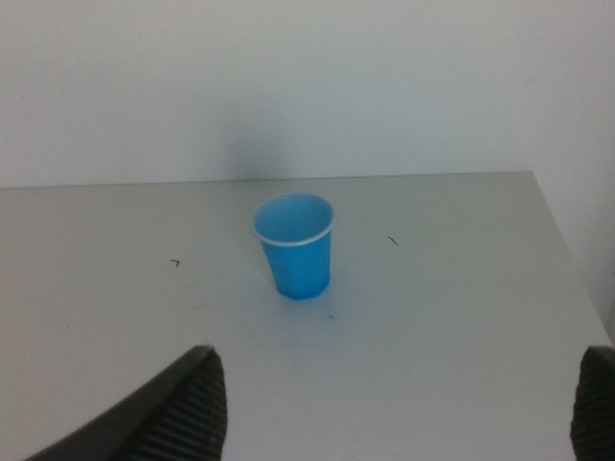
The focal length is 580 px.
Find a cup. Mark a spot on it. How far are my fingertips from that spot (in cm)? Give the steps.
Where the fingertips would meet: at (405, 383), depth ≈ 11.9 cm
Cup: at (297, 247), depth ≈ 46.6 cm
Forward = object depth - fingertip depth = 46.6 - 11.9 = 34.7 cm
Right of the fingertips ≈ -6.7 cm
Down from the fingertips ≈ -1.7 cm
Distance = √(forward² + right² + down²) = √(34.7² + (-6.7)² + (-1.7)²) = 35.4 cm
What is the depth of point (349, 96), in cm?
61.7
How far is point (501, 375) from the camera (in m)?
0.45
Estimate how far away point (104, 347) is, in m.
0.49
